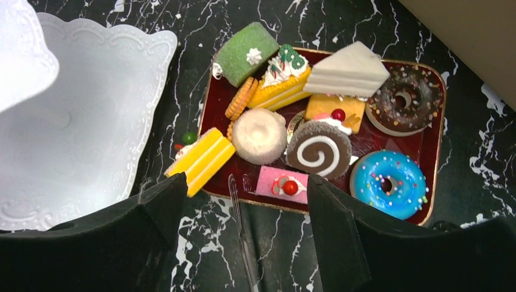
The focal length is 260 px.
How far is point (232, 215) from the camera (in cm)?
28.7
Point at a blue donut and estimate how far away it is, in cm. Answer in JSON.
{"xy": [384, 165], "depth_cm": 24.5}
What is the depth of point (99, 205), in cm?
28.7
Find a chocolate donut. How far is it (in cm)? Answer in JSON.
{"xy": [402, 115], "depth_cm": 24.8}
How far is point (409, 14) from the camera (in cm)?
28.8
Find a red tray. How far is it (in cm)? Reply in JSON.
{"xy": [418, 145], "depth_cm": 26.7}
